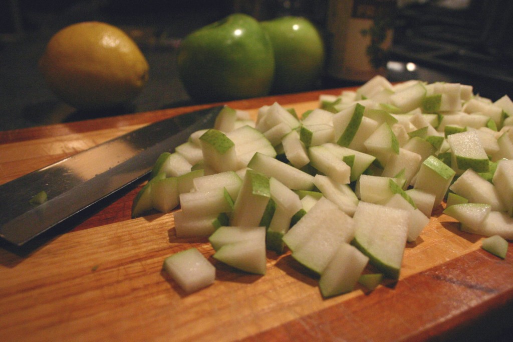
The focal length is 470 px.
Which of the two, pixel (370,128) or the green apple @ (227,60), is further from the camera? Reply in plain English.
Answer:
Of pixel (370,128) and the green apple @ (227,60), the one sitting further away is the green apple @ (227,60).
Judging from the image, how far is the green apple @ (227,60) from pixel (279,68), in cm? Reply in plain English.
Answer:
The straight-line distance between the green apple @ (227,60) and pixel (279,68) is 6.0 centimeters.
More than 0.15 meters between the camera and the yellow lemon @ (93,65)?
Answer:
yes
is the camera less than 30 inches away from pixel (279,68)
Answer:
yes
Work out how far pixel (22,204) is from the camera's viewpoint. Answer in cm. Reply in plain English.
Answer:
Measured from the camera, pixel (22,204) is 21.0 centimeters away.
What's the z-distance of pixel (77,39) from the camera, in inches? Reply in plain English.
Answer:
The distance from the camera to pixel (77,39) is 12.2 inches.
